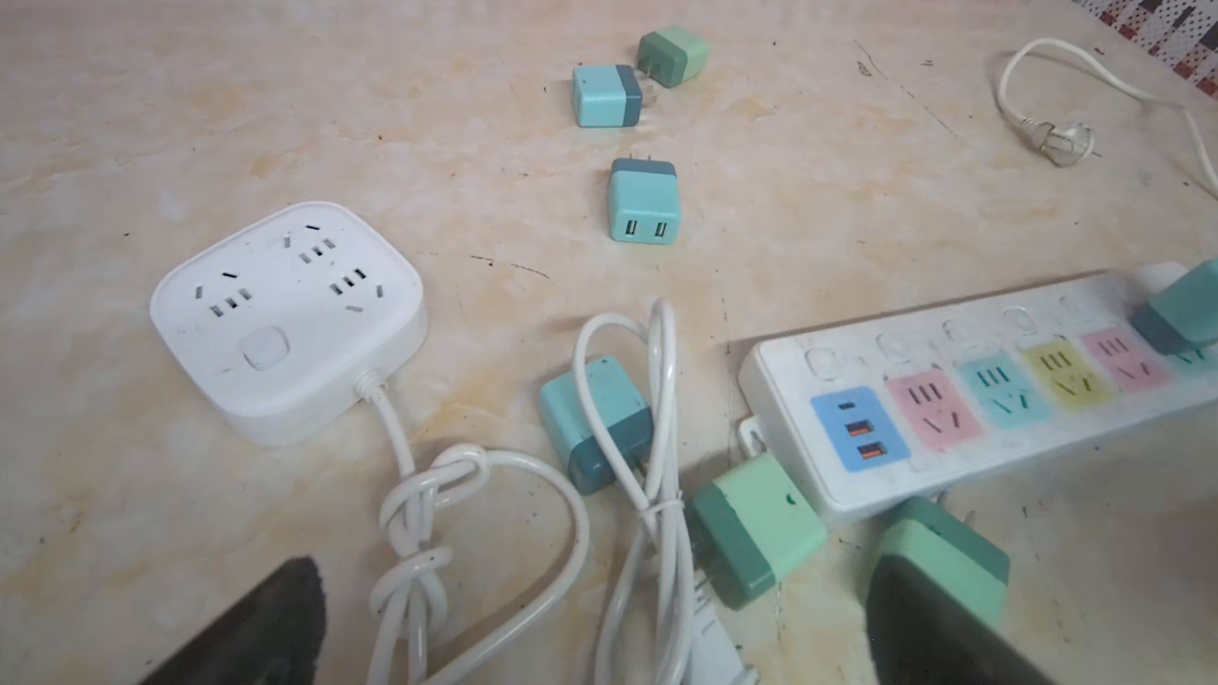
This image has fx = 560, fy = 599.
The arm sets a ruler down so it separates the teal cube-shaped charger plug near (644, 188) from the power strip near (899, 405). Which side of the ruler is the teal cube-shaped charger plug near (644, 188) on in the image, right or left?
left

Which way would a fan aimed from the teal cube-shaped charger plug near (644, 188) at the power strip near (899, 405) push the air, left or right as seen by the camera?
right

Rotate this image 180 degrees: would the teal cube-shaped charger plug near (644, 188) then appear lower than the power strip near (899, 405)?
yes

